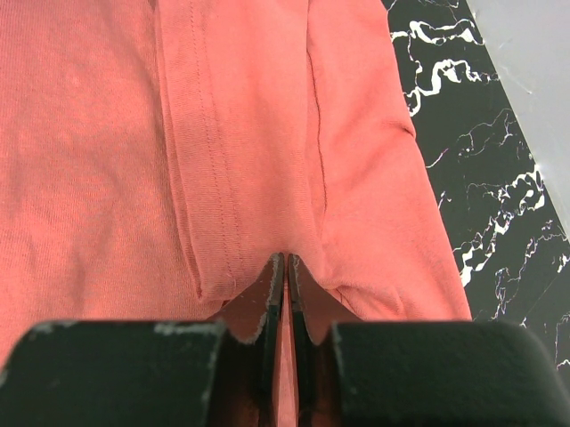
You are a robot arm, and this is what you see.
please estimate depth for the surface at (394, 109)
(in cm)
The camera is 21.9 centimeters from the surface at (394, 109).

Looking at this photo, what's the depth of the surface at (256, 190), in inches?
Estimated at 6.3 inches.

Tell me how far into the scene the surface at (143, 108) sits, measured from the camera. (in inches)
The camera is 6.1 inches from the surface at (143, 108).

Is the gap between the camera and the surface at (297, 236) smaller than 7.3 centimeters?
No

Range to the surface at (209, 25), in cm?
Somewhere near 16.6 centimeters.

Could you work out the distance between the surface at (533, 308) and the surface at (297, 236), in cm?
Just about 26.4 centimeters.

